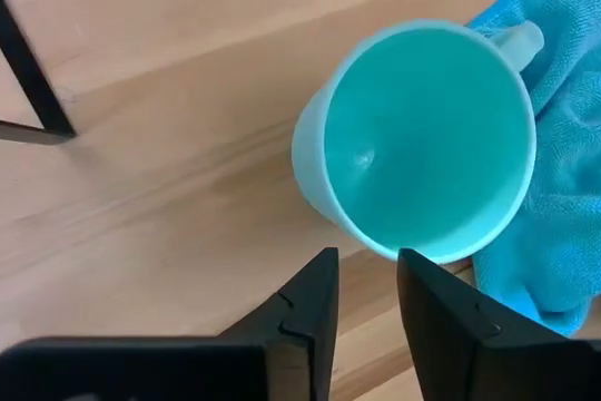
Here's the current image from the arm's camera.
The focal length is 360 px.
Looking at this frame, how far are the fingertips from the teal cloth seen at x=600, y=189? Answer in cm.
18.5 cm.
